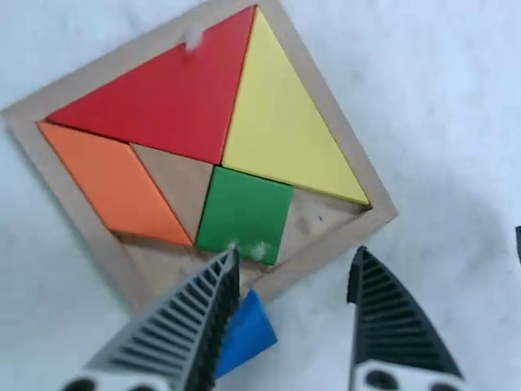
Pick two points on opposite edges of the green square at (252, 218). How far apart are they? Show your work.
Actual size ≈ 3.6 cm
Endpoints: (203, 206), (284, 226)
Apparent size = √((284 − 203)² + (226 − 206)²) = 83 px
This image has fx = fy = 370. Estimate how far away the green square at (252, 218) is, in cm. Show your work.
Depth = focal length × actual size ÷ apparent size = 370 × 3.6 ÷ 83 = 16.0 cm
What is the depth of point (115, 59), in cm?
14.9
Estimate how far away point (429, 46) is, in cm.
17.7
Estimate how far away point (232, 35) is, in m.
0.155
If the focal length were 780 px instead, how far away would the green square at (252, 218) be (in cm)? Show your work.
Depth = focal length × actual size ÷ apparent size = 780 × 3.6 ÷ 83 = 33.8 cm
